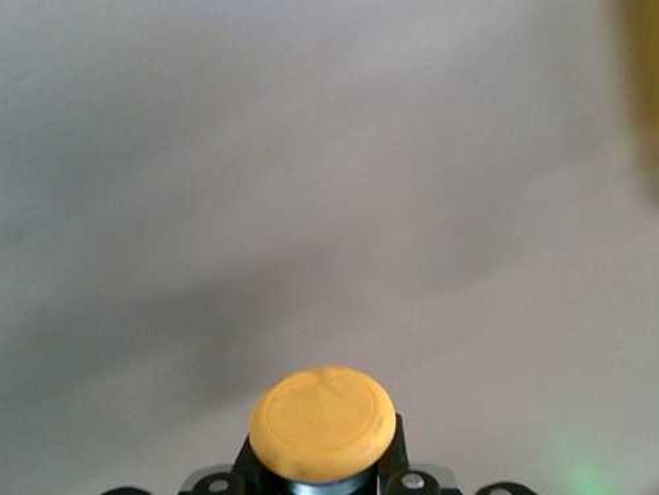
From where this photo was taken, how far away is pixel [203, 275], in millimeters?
Depth: 256 mm.

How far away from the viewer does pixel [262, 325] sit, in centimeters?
Roughly 27.8 cm.

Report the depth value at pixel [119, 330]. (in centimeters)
Estimated at 26.7 cm.

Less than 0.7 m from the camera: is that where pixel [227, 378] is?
Yep.

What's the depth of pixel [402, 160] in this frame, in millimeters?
Maybe 239 mm.

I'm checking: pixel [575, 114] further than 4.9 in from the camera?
Yep.

